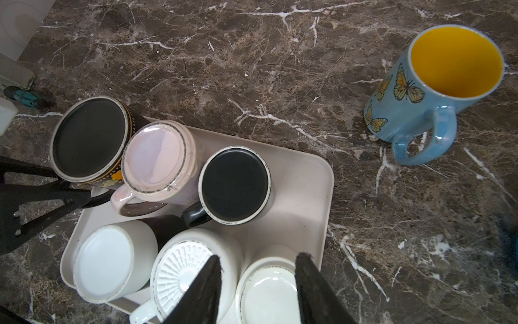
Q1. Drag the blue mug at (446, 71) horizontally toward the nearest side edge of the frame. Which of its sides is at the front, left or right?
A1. right

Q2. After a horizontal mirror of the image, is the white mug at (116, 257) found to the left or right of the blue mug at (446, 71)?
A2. right

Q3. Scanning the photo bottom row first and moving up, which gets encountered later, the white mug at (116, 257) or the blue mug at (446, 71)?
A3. the blue mug

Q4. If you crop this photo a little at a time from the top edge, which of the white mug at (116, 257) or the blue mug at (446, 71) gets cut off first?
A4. the blue mug

